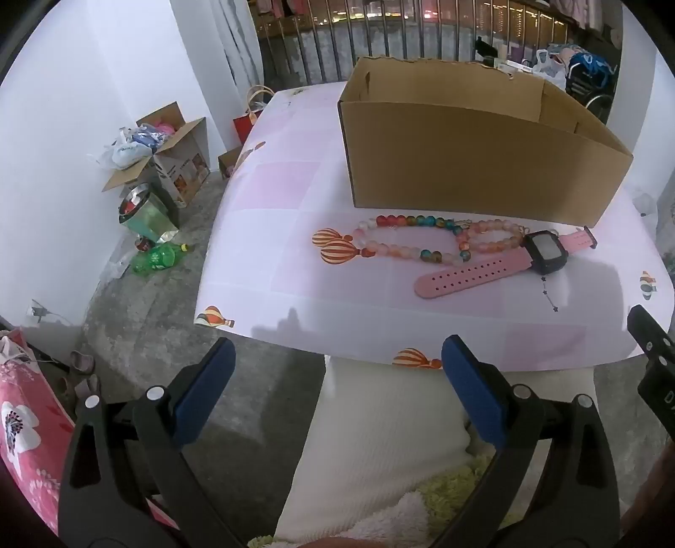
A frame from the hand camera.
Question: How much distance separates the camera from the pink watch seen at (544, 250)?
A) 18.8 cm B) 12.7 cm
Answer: A

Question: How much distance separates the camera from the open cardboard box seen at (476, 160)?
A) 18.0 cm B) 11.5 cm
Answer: A

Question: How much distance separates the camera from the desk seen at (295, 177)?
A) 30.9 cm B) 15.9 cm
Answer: A

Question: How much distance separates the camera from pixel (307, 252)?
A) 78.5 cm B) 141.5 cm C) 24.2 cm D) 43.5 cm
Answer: C

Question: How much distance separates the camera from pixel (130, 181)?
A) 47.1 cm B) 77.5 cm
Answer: B

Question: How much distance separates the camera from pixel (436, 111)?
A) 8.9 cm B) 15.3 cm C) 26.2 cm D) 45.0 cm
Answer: B

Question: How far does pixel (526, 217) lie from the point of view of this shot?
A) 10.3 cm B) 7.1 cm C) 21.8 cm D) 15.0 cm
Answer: C

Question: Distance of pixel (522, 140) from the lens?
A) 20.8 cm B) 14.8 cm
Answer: B

